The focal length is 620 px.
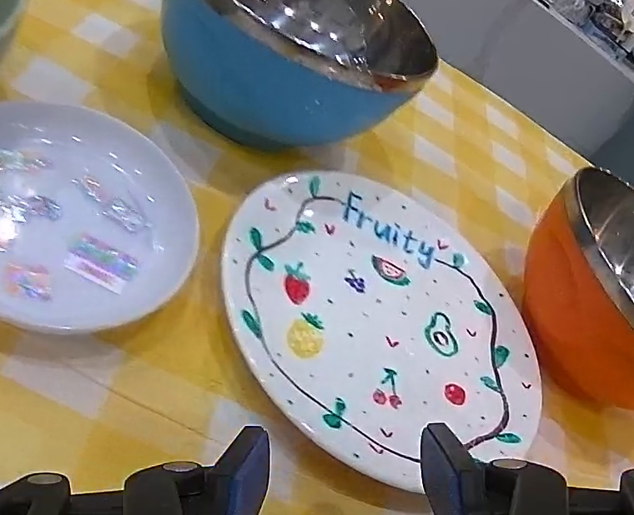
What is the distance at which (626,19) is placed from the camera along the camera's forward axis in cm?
149.3

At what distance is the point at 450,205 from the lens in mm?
322

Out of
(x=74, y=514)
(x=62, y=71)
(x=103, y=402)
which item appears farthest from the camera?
(x=62, y=71)

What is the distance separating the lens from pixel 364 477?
18.9cm

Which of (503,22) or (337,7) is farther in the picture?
(503,22)

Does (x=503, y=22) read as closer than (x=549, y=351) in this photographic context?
No

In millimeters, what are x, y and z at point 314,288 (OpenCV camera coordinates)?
(-1, 11, 224)

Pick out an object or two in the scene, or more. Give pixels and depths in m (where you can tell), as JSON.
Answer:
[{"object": "fruit plate", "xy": [374, 319], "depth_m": 0.229}, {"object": "small white plate", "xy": [53, 219], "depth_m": 0.186}, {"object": "orange bowl", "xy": [625, 294], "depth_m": 0.218}, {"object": "blue bowl", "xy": [295, 27]}]

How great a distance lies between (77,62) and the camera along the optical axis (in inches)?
9.62

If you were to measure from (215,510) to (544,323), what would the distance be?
200 millimetres

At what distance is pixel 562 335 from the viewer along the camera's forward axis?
0.810ft

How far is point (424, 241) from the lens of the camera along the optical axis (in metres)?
0.273

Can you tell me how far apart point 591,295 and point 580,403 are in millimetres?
75

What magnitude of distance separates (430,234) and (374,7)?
0.368 feet

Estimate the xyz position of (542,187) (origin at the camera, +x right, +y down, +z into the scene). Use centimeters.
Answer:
(15.3, -4.9, 40.4)

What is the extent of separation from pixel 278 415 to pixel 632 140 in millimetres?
1569

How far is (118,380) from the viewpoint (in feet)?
0.554

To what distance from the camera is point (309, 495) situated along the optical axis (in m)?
0.176
